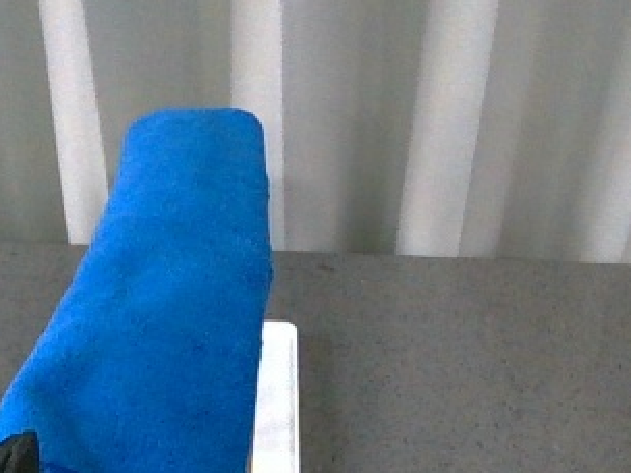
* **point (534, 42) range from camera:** 633 millimeters
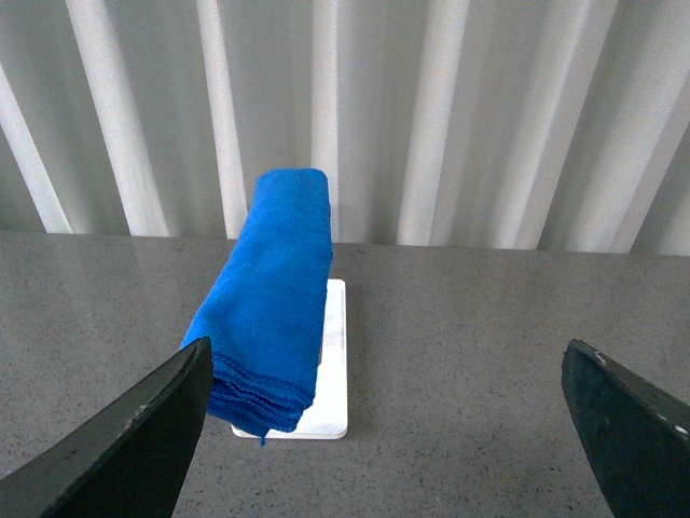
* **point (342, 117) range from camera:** 590 millimeters
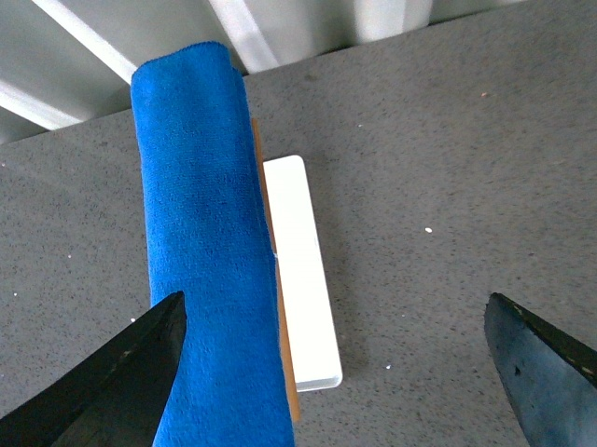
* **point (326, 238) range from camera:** 398 millimeters
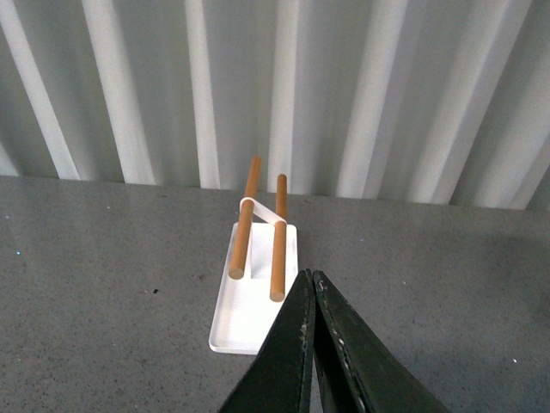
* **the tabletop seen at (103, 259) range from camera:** 515 millimeters
